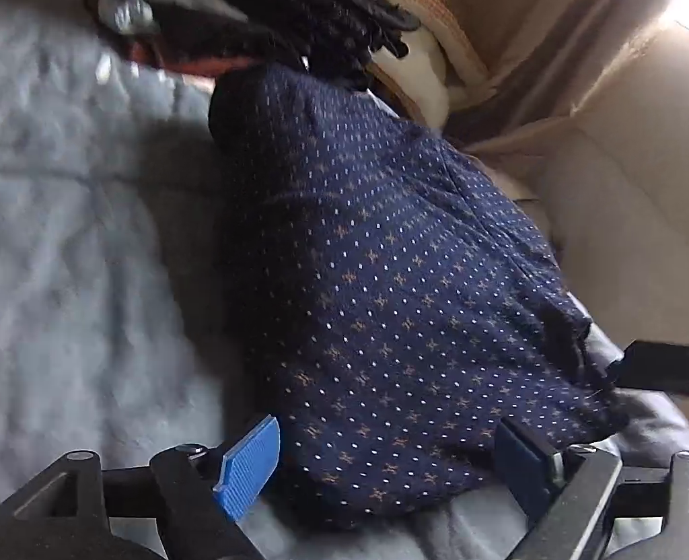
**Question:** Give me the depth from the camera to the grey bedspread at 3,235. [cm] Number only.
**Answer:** 17.1

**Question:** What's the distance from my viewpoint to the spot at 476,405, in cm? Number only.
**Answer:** 22.3

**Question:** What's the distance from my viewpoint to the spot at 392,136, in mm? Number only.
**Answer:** 320

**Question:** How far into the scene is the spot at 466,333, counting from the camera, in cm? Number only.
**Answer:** 24.0

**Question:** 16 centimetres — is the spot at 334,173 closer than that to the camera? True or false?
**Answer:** False.

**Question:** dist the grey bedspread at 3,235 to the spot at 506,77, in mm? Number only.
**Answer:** 1138

